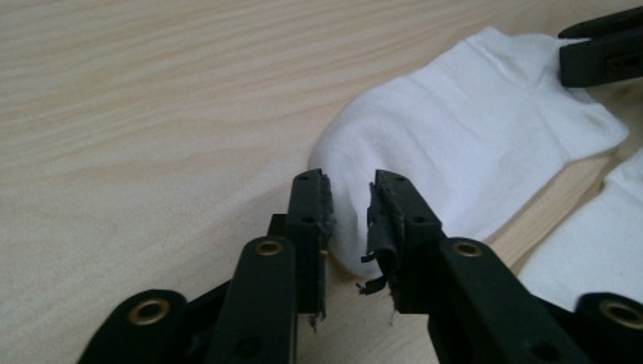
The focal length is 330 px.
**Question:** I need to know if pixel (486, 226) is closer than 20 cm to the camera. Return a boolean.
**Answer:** True

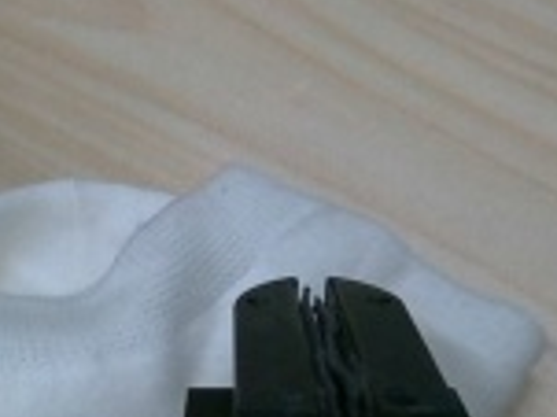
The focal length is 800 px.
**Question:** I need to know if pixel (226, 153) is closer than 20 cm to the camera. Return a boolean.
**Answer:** True

